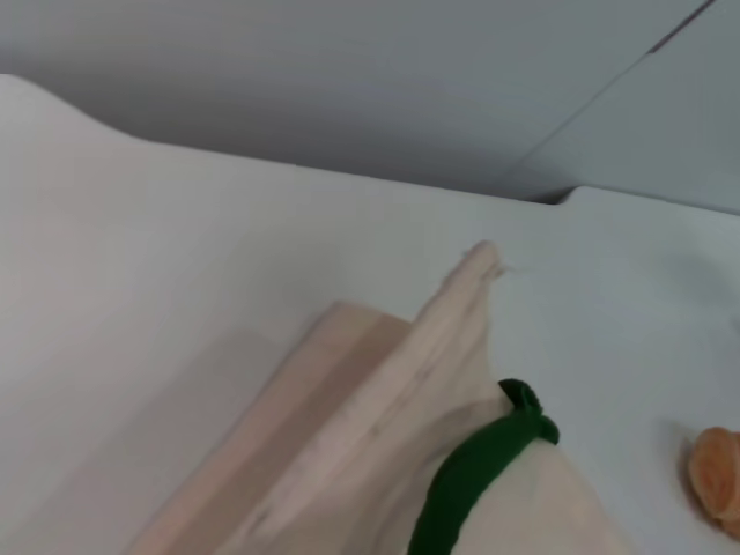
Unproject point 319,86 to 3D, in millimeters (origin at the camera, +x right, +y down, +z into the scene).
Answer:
(-21, -98, 356)

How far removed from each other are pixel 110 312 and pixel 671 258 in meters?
0.455

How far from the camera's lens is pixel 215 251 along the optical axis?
0.298 metres

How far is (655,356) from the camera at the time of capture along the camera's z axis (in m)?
0.466

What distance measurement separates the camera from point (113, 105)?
0.328m

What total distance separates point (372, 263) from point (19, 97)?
0.170m

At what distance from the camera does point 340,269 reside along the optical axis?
1.101 ft

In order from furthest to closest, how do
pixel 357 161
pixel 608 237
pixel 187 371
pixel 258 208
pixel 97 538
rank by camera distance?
pixel 608 237 → pixel 357 161 → pixel 258 208 → pixel 187 371 → pixel 97 538

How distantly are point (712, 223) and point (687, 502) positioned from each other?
33.9 cm

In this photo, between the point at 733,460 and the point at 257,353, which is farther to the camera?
the point at 733,460

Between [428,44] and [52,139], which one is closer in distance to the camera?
[52,139]

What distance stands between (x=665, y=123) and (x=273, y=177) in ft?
0.982

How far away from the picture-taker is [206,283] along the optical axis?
0.286 meters

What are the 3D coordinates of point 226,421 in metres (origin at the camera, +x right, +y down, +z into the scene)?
(-0.050, 0.052, 0.259)

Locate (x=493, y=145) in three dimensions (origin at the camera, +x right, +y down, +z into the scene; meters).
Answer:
(0.084, -0.087, 0.452)

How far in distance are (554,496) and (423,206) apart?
17.0 cm

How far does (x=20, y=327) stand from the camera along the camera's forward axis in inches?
9.20

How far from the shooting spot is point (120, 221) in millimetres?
278

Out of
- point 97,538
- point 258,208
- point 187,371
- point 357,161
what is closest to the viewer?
point 97,538

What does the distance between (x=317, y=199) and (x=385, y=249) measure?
44 mm

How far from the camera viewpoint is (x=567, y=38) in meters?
0.378

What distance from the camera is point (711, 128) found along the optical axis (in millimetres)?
522
